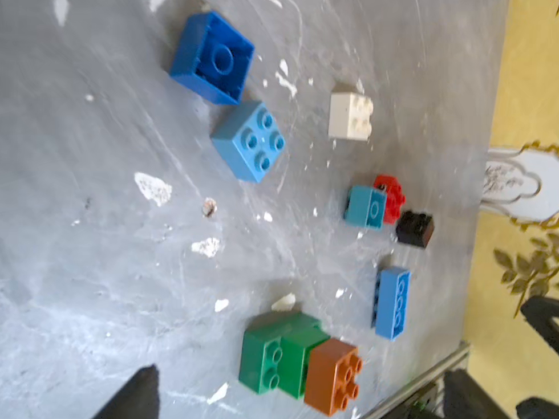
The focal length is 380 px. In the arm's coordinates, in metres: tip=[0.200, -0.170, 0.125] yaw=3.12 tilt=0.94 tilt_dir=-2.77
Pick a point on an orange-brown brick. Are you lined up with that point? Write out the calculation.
Orange-brown brick: at (335, 363)
Spot straight below the gripper: (84, 272)
Error right in the image ≈ 0.111 m
Error up in the image ≈ -0.074 m
Image right, in the arm's axes = (cos(yaw), sin(yaw)) = (cos(3.12), sin(3.12)) = (-1.000, 0.022)
Image up, in the arm's axes = (-sin(yaw), cos(yaw)) = (-0.022, -1.000)
Move = error right × image right + error up × image up = 0.111 × (-1.000, 0.022) + (-0.074) × (-0.022, -1.000) = (-0.109, 0.076) m
New position = tip + move = (0.200, -0.170) + (-0.109, 0.076) = (0.091, -0.094) m
Distance to move = √((-0.109)² + 0.076²) = 0.133 m
Lined up (within 0.02 m)? 0.133 ≥ 0.02, so no
